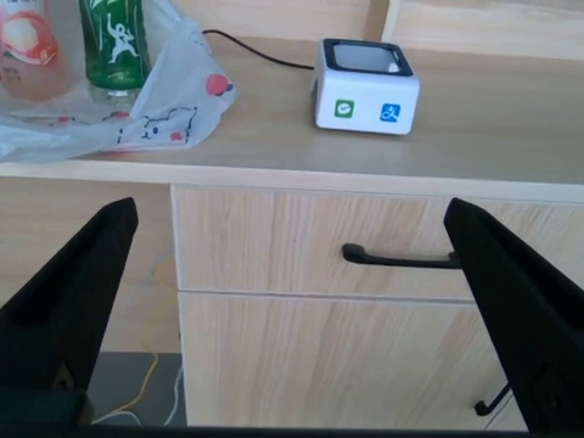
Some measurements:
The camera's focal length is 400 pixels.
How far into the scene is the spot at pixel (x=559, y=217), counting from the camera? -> 393 millimeters
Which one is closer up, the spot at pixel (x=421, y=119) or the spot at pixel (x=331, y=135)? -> the spot at pixel (x=331, y=135)
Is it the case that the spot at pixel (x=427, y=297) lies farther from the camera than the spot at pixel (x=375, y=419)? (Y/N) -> N
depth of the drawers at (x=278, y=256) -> 393 millimeters
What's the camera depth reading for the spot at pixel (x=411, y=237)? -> 393 millimeters
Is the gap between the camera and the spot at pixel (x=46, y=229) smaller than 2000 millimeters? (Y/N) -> Y
